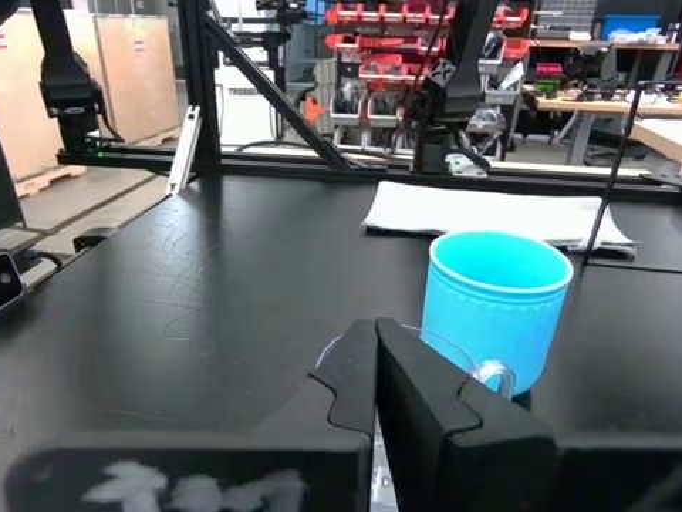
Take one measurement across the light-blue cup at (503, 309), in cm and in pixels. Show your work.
Actual size ≈ 8.0 cm
Edges: (427, 285), (556, 326)
Apparent size = √((556 - 427)² + (326 - 285)²) = 135 px
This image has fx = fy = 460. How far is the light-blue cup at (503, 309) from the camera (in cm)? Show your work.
Depth = focal length · actual size / apparent size = 460 · 8.0 / 135 = 27.3 cm
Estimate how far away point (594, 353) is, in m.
0.35
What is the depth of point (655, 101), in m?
2.07
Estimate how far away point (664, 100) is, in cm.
209.4
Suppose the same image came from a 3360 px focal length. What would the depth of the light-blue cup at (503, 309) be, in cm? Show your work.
Depth = focal length · actual size / apparent size = 3360 · 8.0 / 135 = 199.1 cm
